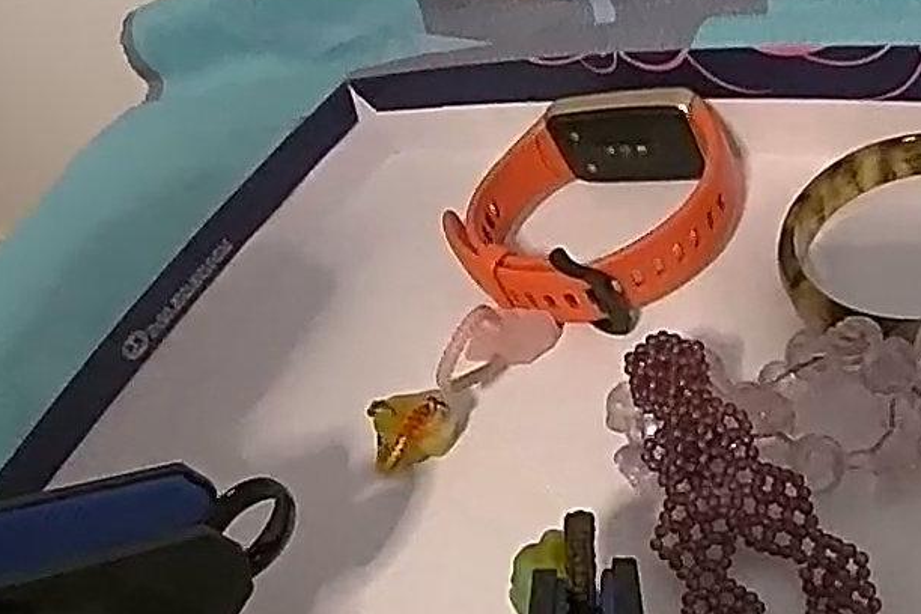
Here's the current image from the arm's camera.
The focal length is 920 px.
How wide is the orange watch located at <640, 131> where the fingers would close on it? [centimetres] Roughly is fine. That'd be about 7 centimetres.
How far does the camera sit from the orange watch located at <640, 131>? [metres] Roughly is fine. Depth: 0.22 metres.
